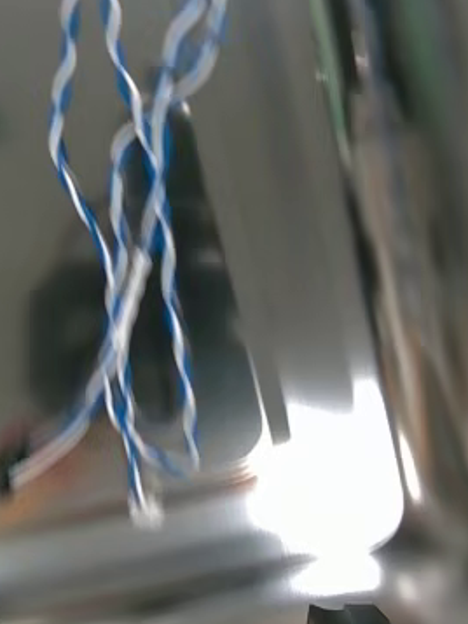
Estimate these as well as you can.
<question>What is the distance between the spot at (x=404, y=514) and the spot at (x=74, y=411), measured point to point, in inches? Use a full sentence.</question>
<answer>The distance separating the spot at (x=404, y=514) and the spot at (x=74, y=411) is roughly 3.3 in.</answer>
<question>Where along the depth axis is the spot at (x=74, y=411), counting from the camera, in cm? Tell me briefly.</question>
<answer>The depth of the spot at (x=74, y=411) is 16.4 cm.</answer>
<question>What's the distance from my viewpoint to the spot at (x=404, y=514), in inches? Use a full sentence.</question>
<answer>The distance between the lens and the spot at (x=404, y=514) is 6.9 in.</answer>
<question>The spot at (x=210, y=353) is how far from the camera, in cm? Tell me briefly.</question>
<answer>The depth of the spot at (x=210, y=353) is 16.2 cm.</answer>
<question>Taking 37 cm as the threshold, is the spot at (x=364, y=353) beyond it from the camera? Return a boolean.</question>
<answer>False</answer>
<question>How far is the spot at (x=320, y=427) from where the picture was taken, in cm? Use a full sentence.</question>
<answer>Relative to the camera, the spot at (x=320, y=427) sits at a depth of 16.9 cm.</answer>
